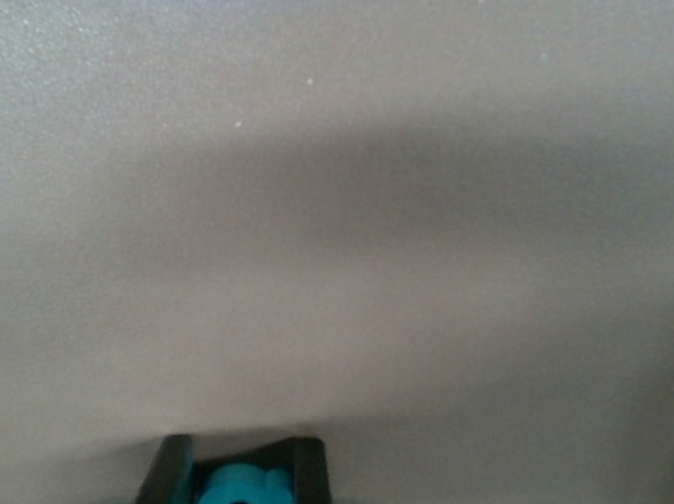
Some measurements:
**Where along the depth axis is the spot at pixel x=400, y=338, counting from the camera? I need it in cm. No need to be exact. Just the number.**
15

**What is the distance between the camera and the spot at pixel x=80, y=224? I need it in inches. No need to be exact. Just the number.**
6

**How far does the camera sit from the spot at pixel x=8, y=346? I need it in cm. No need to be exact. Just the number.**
15

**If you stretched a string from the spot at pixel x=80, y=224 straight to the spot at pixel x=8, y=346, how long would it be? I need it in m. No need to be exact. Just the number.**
0.04

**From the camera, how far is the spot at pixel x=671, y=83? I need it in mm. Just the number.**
143

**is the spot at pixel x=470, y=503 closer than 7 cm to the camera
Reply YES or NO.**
NO

